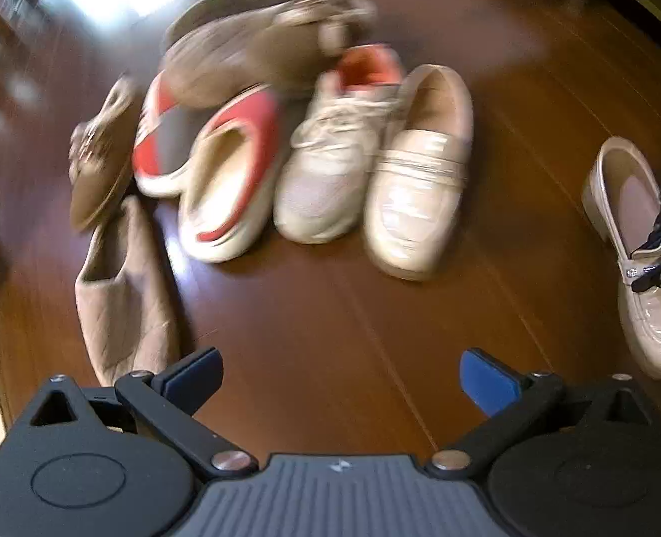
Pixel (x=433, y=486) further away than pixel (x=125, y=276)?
no
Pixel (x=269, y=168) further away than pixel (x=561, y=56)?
no
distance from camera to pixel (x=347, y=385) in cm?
The depth is 35.6 centimetres.
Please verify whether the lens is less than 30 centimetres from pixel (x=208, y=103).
no
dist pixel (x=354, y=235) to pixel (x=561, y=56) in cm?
Estimated: 46.9 centimetres.
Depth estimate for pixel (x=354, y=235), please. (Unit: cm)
Pixel (x=354, y=235) sits about 40.6 centimetres away.
